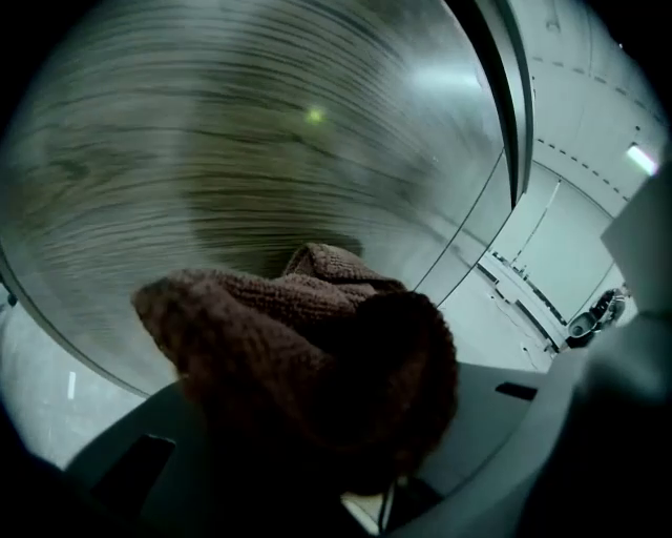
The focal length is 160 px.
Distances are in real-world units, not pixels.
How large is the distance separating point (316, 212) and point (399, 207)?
0.176 feet

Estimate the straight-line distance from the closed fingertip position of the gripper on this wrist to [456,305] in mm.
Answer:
1424

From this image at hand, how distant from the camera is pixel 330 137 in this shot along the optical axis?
4.7 cm

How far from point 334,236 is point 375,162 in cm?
4.6

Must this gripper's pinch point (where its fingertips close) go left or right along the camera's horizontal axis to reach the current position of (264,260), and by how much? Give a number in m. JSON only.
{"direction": "left", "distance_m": 0.045}

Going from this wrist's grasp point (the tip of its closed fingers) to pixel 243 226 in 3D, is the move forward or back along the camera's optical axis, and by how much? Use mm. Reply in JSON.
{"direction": "back", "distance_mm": 57}

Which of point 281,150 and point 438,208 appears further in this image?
point 438,208

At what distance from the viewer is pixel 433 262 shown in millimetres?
191

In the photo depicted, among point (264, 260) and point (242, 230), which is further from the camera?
point (264, 260)

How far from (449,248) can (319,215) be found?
0.21 m

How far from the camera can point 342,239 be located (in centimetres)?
9.8

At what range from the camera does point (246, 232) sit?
5.5cm

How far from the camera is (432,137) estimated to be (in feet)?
0.21

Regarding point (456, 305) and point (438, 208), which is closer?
point (438, 208)

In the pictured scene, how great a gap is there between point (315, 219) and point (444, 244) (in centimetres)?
17.6

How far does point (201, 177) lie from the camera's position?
0.04 m

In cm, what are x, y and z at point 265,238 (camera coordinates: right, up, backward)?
(-3.0, 1.2, -6.1)

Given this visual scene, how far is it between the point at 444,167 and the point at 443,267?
0.20 meters

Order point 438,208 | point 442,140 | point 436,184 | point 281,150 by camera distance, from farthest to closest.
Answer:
point 438,208 → point 436,184 → point 442,140 → point 281,150

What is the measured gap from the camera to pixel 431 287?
27.9cm

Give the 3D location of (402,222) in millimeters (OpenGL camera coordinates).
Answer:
(44, 30, -101)

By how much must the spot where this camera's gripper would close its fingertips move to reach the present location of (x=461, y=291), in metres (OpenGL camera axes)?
(1.251, -0.197, -1.261)

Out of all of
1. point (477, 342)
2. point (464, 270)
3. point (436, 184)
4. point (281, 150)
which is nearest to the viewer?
point (281, 150)

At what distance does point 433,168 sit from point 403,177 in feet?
0.09

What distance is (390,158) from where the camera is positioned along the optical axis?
6.3 cm

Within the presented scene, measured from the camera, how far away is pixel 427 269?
197 mm

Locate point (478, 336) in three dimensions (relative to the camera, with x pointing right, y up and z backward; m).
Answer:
(1.028, -0.512, -0.882)
